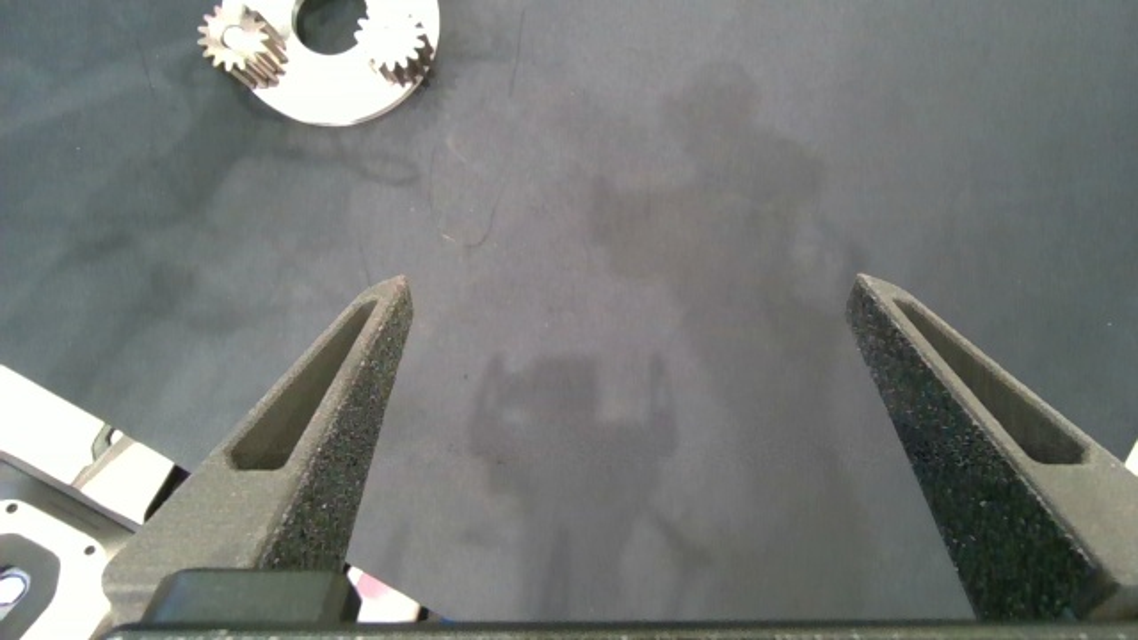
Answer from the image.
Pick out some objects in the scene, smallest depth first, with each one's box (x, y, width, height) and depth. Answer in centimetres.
1. small metal gear: [197, 2, 91, 87], 34.9 cm
2. small metal gear: [356, 2, 78, 85], 35.2 cm
3. silver metal gear plate: [244, 0, 195, 126], 37.1 cm

